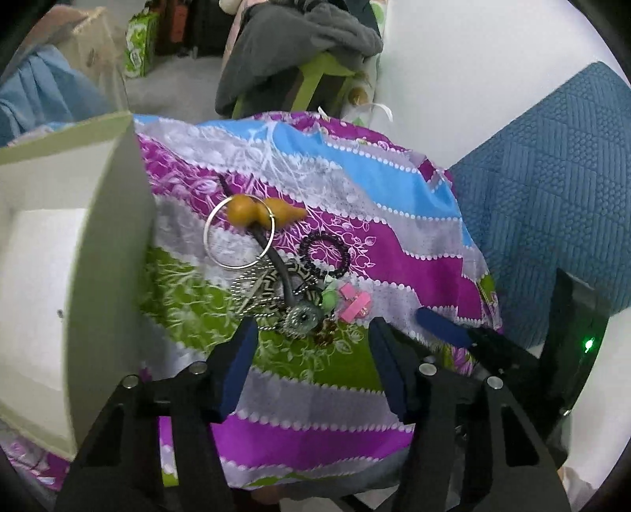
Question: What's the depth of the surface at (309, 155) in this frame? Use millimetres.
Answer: 256 millimetres

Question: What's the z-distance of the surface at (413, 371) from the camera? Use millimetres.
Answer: 76 millimetres

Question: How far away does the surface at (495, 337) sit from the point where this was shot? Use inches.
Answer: 6 inches

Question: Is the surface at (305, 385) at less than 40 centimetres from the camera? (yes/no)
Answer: yes

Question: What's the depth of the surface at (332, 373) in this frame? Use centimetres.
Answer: 19 centimetres

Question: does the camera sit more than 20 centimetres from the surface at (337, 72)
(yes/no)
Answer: yes

